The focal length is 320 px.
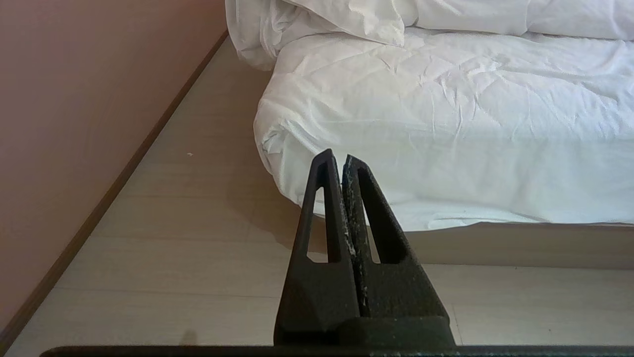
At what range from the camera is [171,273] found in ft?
3.344

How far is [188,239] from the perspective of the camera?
1.109 m

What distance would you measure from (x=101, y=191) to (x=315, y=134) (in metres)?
0.981

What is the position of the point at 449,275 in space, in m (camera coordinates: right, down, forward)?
(0.411, 0.294, 0.988)

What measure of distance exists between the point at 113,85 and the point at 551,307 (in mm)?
1678

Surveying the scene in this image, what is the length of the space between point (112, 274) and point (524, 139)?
47.22 inches

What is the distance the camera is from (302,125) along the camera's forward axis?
65.9 cm

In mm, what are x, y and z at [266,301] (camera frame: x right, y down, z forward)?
(-152, 359, 949)

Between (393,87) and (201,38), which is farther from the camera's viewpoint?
(201,38)

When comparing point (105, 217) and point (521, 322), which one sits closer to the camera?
point (521, 322)

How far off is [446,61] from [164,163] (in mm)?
1179

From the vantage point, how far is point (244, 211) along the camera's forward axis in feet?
3.895

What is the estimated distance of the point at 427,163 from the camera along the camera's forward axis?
0.682 meters

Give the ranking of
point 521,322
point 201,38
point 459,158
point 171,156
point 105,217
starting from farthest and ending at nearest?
point 201,38 → point 171,156 → point 105,217 → point 521,322 → point 459,158

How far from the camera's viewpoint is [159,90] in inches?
61.58

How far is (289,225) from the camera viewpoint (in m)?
1.140

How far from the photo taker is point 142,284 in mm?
995

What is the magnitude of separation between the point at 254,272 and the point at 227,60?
5.240ft

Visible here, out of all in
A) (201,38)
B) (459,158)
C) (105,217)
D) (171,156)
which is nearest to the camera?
(459,158)

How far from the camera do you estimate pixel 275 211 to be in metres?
1.185

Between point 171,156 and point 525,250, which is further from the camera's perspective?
point 171,156

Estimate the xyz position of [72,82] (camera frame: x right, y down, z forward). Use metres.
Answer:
(-0.810, -0.324, 1.052)

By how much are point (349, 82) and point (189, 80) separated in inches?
58.49
